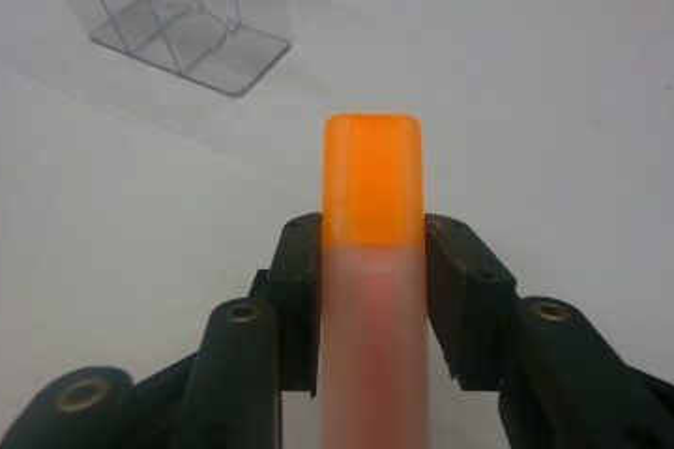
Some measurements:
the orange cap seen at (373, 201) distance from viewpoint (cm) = 10
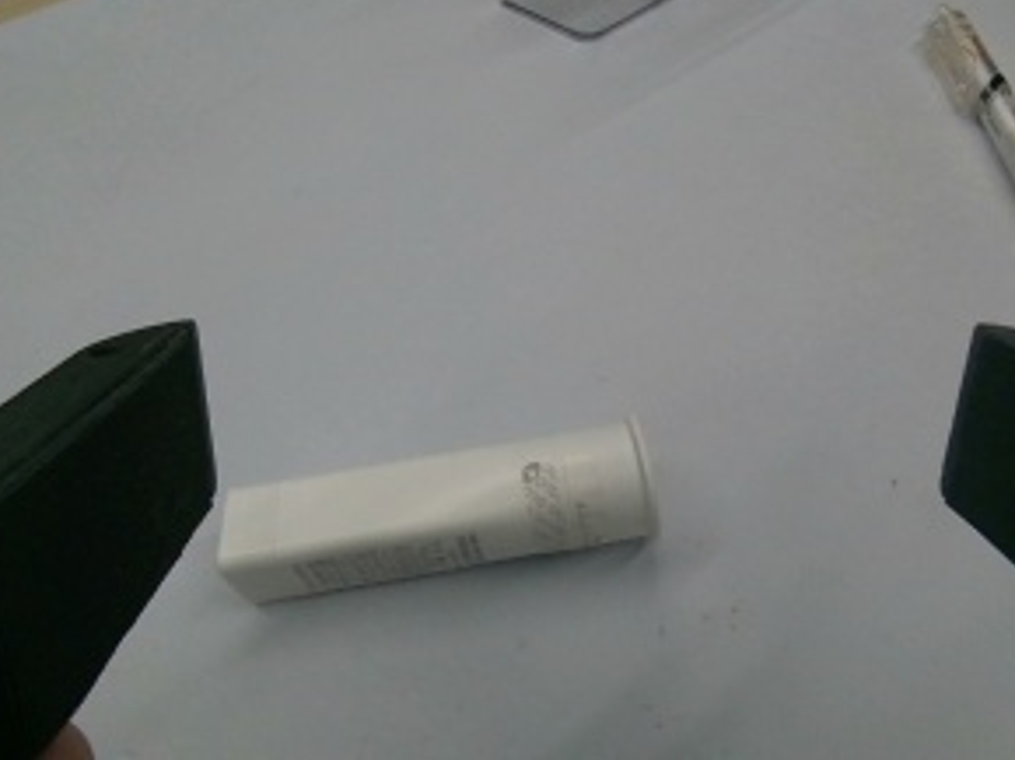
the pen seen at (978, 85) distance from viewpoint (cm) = 25
